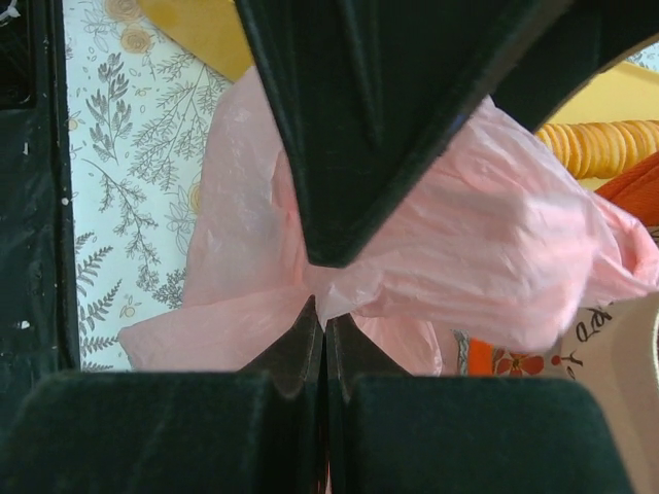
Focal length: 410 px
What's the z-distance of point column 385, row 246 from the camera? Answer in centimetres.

About 11.1 centimetres

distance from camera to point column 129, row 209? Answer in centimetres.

About 34.1 centimetres

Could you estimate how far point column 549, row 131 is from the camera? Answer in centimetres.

About 40.8 centimetres

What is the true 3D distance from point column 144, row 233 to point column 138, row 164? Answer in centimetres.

About 6.3 centimetres

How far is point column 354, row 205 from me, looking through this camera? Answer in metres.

About 0.089 metres

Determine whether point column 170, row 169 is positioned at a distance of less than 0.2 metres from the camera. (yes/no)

No

